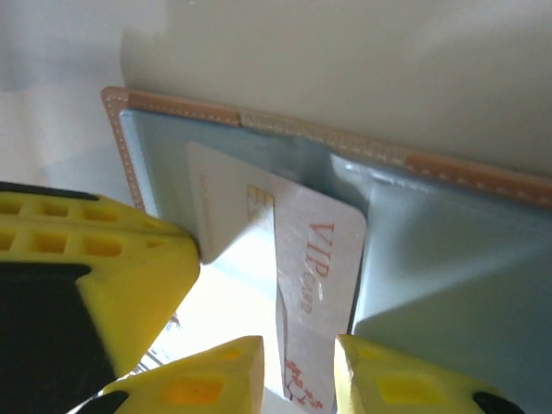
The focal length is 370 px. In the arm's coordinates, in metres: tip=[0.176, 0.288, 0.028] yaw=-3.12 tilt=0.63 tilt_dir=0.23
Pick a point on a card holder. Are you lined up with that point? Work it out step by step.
Card holder: at (477, 278)
Spot straight below the gripper: (321, 328)
Gap right in the image ≈ 0.032 m
Gap up in the image ≈ 0.034 m
Image right, in the arm's axes = (cos(yaw), sin(yaw)) = (cos(-3.12), sin(-3.12)) = (-1.000, -0.022)
Image up, in the arm's axes = (-sin(yaw), cos(yaw)) = (0.022, -1.000)
Move = gap right × image right + gap up × image up = 0.032 × (-1.000, -0.022) + 0.034 × (0.022, -1.000) = (-0.031, -0.035) m
Target = tip + move = (0.176, 0.288) + (-0.031, -0.035) = (0.145, 0.253) m
Length of the move = √((-0.031)² + (-0.035)²) = 0.047 m
Lined up (within 0.02 m)? 0.047 ≥ 0.02, so no
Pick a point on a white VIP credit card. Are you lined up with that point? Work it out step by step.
White VIP credit card: at (285, 239)
Spot straight below the gripper: (321, 328)
Gap right in the image ≈ -0.012 m
Gap up in the image ≈ 0.025 m
Image right, in the arm's axes = (cos(yaw), sin(yaw)) = (cos(-3.12), sin(-3.12)) = (-1.000, -0.022)
Image up, in the arm's axes = (-sin(yaw), cos(yaw)) = (0.022, -1.000)
Move = gap right × image right + gap up × image up = -0.012 × (-1.000, -0.022) + 0.025 × (0.022, -1.000) = (0.013, -0.025) m
Target = tip + move = (0.176, 0.288) + (0.013, -0.025) = (0.189, 0.263) m
Length of the move = √(0.013² + (-0.025)²) = 0.028 m
Lined up (within 0.02 m)? 0.028 ≥ 0.02, so no
